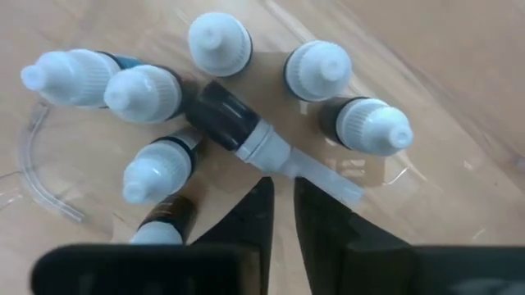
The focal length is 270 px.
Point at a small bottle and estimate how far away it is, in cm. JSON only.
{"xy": [317, 65], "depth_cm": 6.8}
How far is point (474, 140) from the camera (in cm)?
11.8
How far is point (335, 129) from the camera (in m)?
0.09
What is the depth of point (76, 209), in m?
0.13
